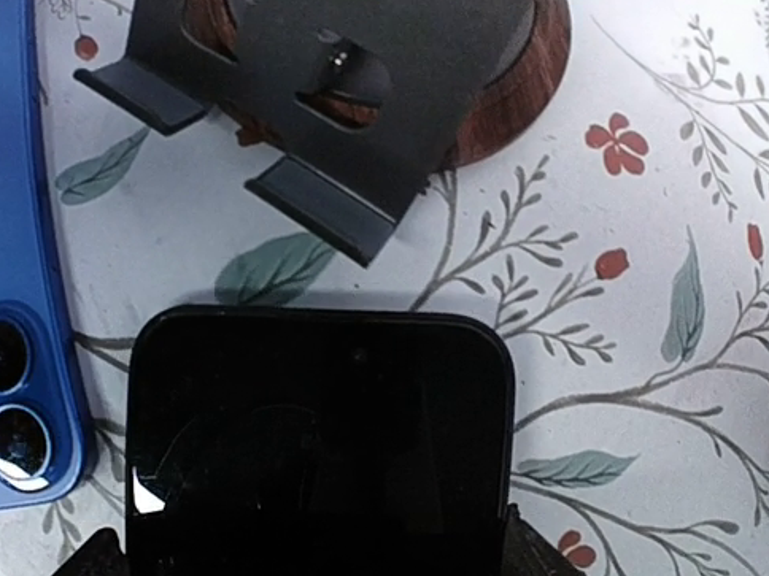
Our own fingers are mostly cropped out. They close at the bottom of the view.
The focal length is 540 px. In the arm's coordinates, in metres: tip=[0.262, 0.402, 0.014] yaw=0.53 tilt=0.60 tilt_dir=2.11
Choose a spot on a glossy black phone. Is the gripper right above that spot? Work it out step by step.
Glossy black phone: at (318, 491)
Going straight down, the gripper lands at: (313, 557)
Error right in the picture ≈ 0.001 m
Error up in the picture ≈ 0.015 m
Picture right, in the arm's axes = (cos(yaw), sin(yaw)) = (cos(0.53), sin(0.53)) = (0.863, 0.506)
Picture up, in the arm's axes = (-sin(yaw), cos(yaw)) = (-0.506, 0.863)
Move = error right × picture right + error up × picture up = 0.001 × (0.863, 0.506) + 0.015 × (-0.506, 0.863) = (-0.007, 0.013) m
New position = tip + move = (0.262, 0.402) + (-0.007, 0.013) = (0.255, 0.415) m
Distance to move = √((-0.007)² + 0.013²) = 0.015 m
Lined up (within 0.02 m)? 0.015 < 0.02, so yes
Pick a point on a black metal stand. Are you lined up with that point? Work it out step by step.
Black metal stand: at (336, 46)
Going straight down, the gripper lands at: (313, 557)
Error right in the picture ≈ 0.006 m
Error up in the picture ≈ 0.089 m
Picture right, in the arm's axes = (cos(yaw), sin(yaw)) = (cos(0.53), sin(0.53)) = (0.863, 0.506)
Picture up, in the arm's axes = (-sin(yaw), cos(yaw)) = (-0.506, 0.863)
Move = error right × picture right + error up × picture up = 0.006 × (0.863, 0.506) + 0.089 × (-0.506, 0.863) = (-0.040, 0.080) m
New position = tip + move = (0.262, 0.402) + (-0.040, 0.080) = (0.222, 0.482) m
Distance to move = √((-0.040)² + 0.080²) = 0.089 m
Lined up (within 0.02 m)? 0.089 ≥ 0.02, so no
